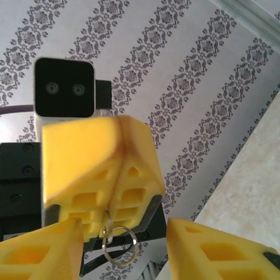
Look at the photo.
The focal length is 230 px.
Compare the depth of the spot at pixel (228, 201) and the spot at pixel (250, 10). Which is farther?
spot at pixel (250, 10)

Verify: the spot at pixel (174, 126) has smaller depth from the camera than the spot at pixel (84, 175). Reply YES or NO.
NO

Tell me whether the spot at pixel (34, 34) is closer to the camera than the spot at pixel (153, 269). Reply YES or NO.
YES

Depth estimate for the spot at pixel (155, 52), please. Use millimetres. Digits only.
622

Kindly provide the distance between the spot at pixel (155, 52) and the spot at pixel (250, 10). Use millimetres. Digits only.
272

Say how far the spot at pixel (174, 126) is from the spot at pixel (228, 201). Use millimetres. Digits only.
238

